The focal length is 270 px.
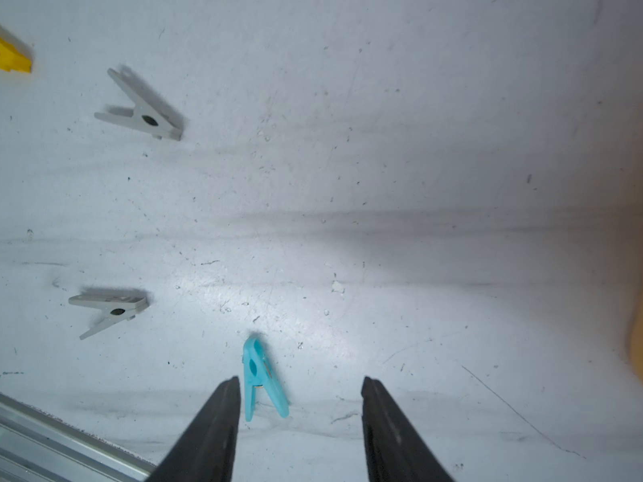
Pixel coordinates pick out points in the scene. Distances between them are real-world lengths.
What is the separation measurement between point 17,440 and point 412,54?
0.418 meters

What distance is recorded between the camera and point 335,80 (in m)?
0.168

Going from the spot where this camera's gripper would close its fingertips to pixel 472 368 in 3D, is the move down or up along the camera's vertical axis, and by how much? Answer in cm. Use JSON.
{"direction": "down", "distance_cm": 2.9}

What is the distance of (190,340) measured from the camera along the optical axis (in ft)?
0.640

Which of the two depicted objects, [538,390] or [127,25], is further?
[538,390]

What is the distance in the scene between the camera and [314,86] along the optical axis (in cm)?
16.9

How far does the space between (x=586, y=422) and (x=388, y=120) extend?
225mm

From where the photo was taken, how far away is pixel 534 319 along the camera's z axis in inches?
7.20

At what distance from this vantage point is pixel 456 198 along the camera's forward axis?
0.575 feet

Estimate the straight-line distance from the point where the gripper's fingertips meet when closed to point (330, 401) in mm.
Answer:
118

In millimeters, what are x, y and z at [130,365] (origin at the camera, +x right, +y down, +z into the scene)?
(-149, 91, 200)

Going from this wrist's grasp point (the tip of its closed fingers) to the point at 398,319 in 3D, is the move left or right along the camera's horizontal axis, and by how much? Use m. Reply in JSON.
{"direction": "right", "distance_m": 0.058}

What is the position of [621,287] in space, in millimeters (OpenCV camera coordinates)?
(181, 26, 178)

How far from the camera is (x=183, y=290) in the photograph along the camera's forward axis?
190 mm

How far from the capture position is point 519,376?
188 millimetres

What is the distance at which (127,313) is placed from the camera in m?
0.182

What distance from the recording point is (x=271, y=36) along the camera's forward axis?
165mm

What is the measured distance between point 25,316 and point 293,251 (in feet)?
0.735

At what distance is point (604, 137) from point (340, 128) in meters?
0.151

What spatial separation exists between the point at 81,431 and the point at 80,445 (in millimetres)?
12

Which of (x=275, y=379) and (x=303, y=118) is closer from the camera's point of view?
(x=303, y=118)

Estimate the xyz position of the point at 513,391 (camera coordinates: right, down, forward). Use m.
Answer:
(0.127, 0.094, 0.190)

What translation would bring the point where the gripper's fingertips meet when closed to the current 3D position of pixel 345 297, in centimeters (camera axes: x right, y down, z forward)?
(2.2, -1.5, 9.1)

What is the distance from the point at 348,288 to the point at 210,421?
125mm
